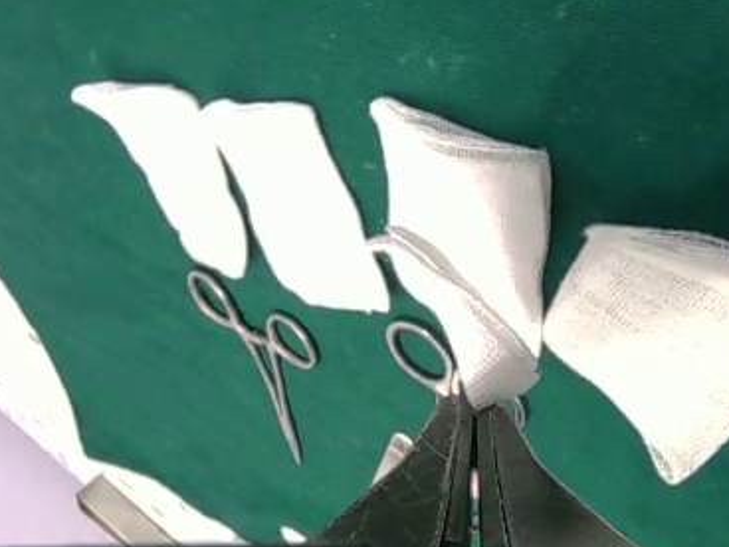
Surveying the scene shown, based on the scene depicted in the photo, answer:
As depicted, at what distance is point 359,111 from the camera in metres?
0.200

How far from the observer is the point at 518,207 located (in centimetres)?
17.4

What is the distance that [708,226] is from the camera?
14.9cm

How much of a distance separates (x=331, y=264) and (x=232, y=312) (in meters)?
0.095

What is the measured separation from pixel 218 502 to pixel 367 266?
37.8cm

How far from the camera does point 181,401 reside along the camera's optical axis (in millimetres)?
465

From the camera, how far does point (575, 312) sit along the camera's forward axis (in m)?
0.179

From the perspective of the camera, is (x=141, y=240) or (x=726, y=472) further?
(x=141, y=240)

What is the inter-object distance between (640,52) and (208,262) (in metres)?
0.206

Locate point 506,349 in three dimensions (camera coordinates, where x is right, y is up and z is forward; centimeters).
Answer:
(2.5, -1.4, 13.7)

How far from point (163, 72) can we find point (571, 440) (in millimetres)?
167

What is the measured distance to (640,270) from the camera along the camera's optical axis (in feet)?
0.525

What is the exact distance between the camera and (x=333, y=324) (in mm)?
285

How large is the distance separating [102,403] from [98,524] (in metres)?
0.449

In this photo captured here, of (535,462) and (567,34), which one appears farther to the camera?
(567,34)

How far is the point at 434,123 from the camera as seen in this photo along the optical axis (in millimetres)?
182

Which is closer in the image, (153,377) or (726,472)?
(726,472)

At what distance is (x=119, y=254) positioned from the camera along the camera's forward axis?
14.84 inches

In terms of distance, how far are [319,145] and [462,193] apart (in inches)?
2.08

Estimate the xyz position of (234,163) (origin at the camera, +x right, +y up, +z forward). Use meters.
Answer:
(-0.039, 0.033, 0.250)

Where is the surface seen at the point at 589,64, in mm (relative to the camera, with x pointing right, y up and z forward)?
(43, 40, 146)

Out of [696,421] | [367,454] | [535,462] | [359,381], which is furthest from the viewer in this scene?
[367,454]

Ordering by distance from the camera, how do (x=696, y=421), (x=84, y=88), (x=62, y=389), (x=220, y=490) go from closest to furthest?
(x=696, y=421) → (x=84, y=88) → (x=220, y=490) → (x=62, y=389)
